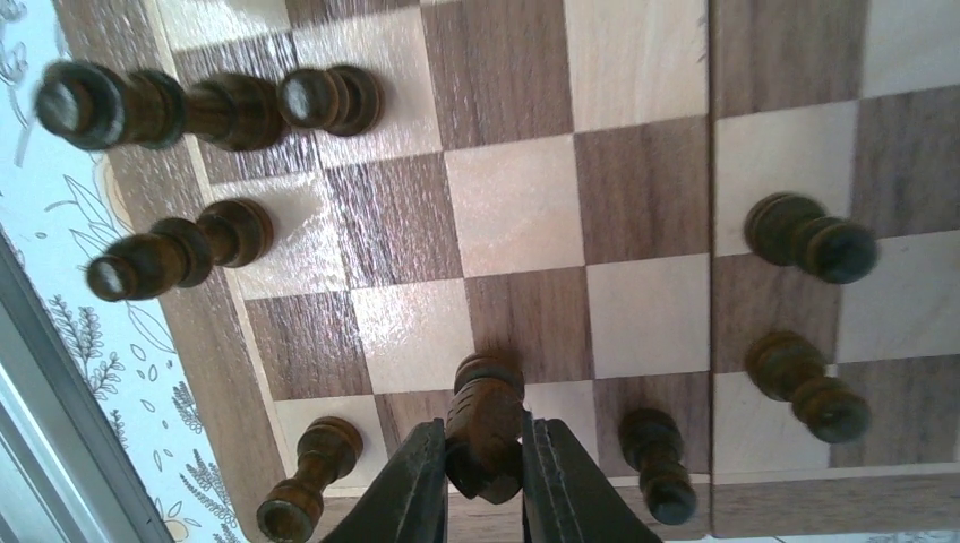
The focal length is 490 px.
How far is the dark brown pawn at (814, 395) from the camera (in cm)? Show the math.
Physical size ~ 2.8 cm
Endpoints: (759, 340), (856, 437)
Size in pixels = sqrt((856 - 759)**2 + (437 - 340)**2) = 137 px
Depth = focal length * physical size / size in pixels = 490 * 2.8 / 137 = 10.0 cm
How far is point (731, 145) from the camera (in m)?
0.104
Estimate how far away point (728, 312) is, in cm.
11.6
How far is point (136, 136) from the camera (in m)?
0.076
